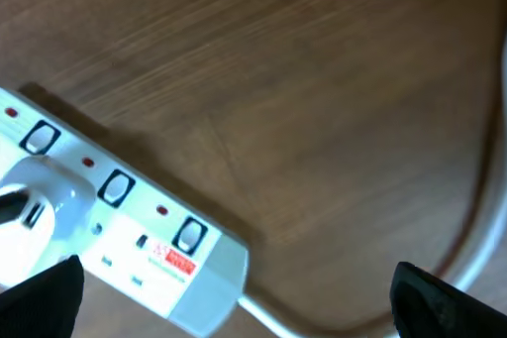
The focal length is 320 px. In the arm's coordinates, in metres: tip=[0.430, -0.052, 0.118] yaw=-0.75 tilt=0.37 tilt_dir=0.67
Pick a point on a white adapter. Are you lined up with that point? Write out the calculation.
White adapter: pixel (33, 204)
Spot straight below the gripper: (227, 196)
Gap right in the picture ≈ -0.099 m
Gap up in the picture ≈ 0.008 m (as if seen from straight overhead; perspective puts the point's pixel below the landing spot)
Picture right, in the arm's axes = (cos(yaw), sin(yaw)) = (cos(-0.75), sin(-0.75)) = (0.732, -0.682)
Picture up, in the arm's axes = (-sin(yaw), cos(yaw)) = (0.682, 0.732)
Move = gap right × picture right + gap up × picture up = -0.099 × (0.732, -0.682) + 0.008 × (0.682, 0.732) = (-0.067, 0.073) m
Target = tip + move = (0.430, -0.052) + (-0.067, 0.073) = (0.363, 0.021) m
Distance to move = √((-0.067)² + 0.073²) = 0.099 m
Lined up (within 0.02 m)? 0.099 ≥ 0.02, so no
